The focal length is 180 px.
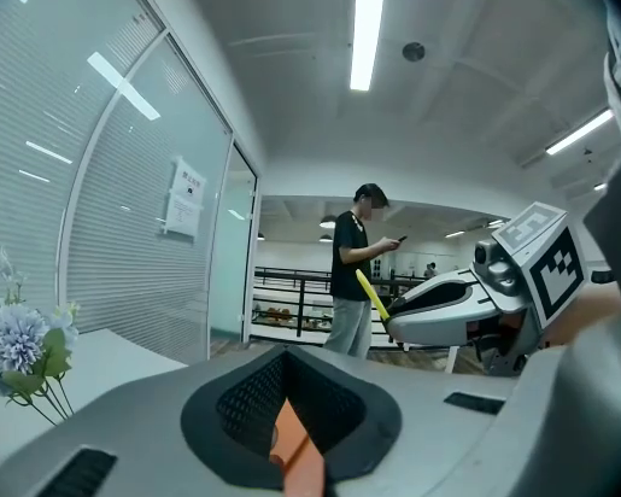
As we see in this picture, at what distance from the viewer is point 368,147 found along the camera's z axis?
2627 mm

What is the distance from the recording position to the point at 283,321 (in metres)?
2.845

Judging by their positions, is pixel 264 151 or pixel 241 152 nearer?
pixel 241 152

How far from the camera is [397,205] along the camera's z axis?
2713 mm

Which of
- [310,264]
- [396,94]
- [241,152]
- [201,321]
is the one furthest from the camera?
[310,264]

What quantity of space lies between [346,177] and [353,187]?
0.182 m

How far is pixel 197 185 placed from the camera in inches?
44.49

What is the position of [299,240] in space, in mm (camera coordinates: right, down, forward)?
(-244, -180, 4126)

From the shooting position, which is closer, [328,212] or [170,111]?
[170,111]

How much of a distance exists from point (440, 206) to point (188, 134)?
3266 millimetres

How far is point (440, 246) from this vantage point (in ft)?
13.533

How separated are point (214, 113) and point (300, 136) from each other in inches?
69.32

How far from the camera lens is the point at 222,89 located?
3.956 feet

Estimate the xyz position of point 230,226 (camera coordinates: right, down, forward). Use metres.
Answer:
(-0.857, -0.246, 1.843)

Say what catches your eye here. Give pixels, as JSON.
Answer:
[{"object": "box", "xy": [298, 457]}, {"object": "knife", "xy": [373, 293]}]

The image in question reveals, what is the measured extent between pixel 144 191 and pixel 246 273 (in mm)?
1786

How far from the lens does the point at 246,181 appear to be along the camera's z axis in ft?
7.135

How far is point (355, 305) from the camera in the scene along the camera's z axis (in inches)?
53.44
